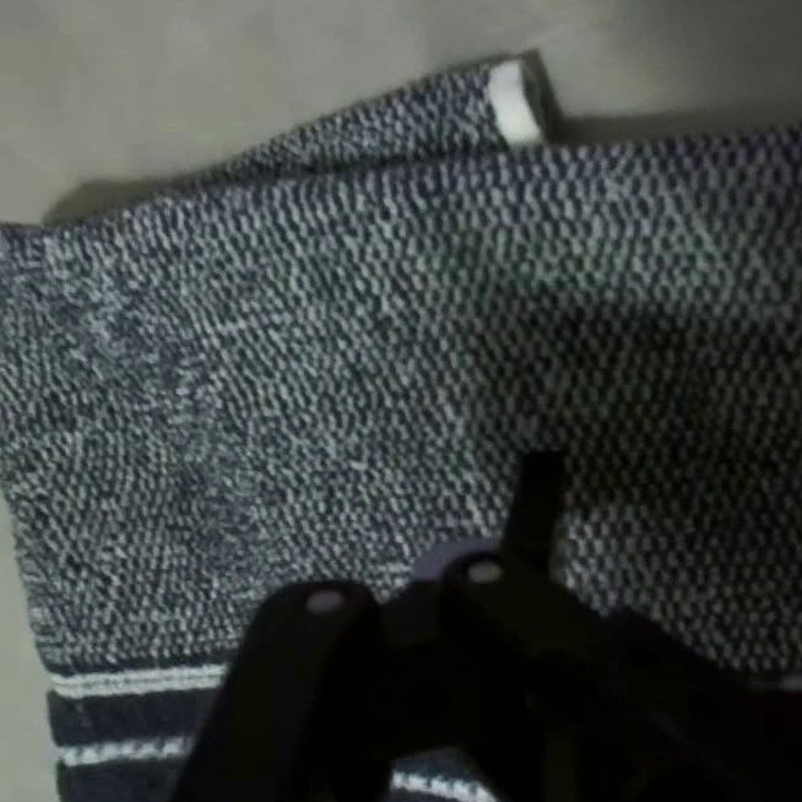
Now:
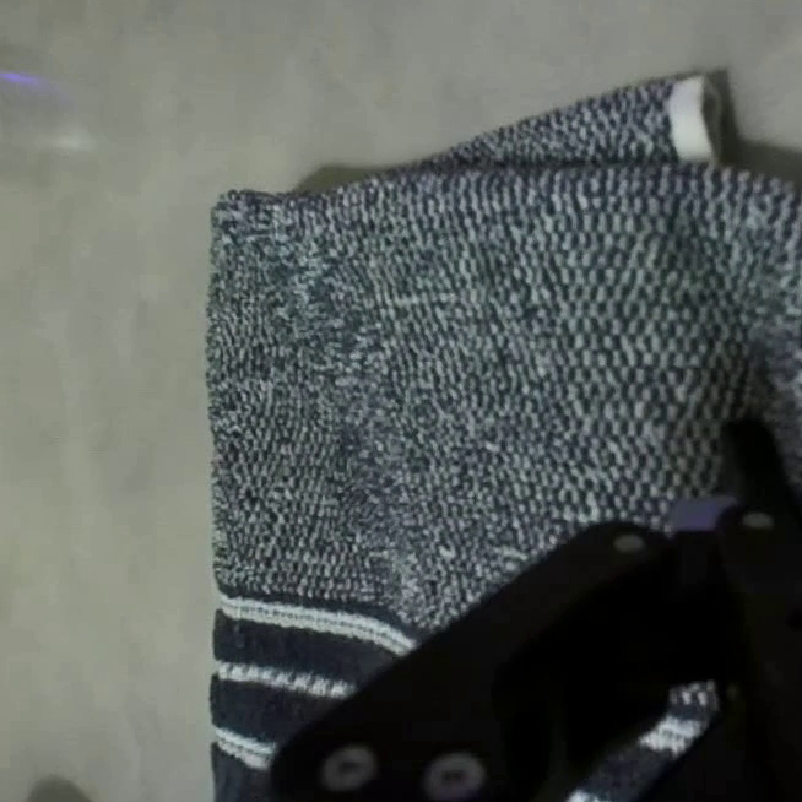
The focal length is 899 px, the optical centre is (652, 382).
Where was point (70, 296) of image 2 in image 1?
out of view
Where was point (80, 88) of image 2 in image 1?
out of view
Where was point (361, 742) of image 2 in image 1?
on the gripper
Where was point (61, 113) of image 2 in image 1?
out of view
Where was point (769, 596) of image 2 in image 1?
on the gripper
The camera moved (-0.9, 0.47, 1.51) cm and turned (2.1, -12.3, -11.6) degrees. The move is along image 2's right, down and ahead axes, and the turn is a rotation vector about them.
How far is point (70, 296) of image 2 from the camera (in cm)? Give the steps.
Same point in image 1: out of view, so can't triangulate
Estimated depth: about 41.0 cm
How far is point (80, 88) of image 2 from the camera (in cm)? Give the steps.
Same point in image 1: out of view, so can't triangulate
Estimated depth: about 40.0 cm
